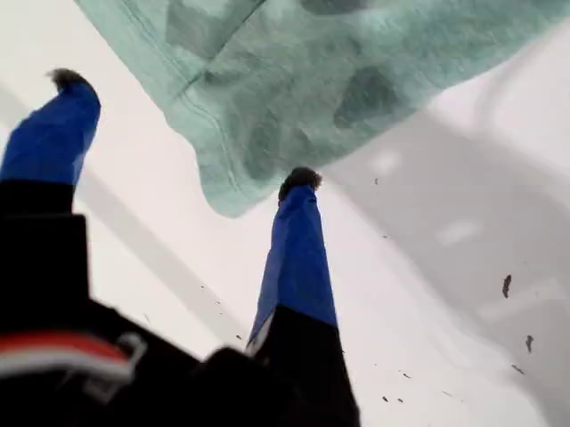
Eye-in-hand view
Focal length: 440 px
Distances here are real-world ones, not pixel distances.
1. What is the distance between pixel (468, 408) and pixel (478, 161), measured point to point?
15.5 cm
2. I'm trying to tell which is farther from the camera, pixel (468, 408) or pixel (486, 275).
Pixel (468, 408)
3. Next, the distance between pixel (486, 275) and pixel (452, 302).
2.3 cm
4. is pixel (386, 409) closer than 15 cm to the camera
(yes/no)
No
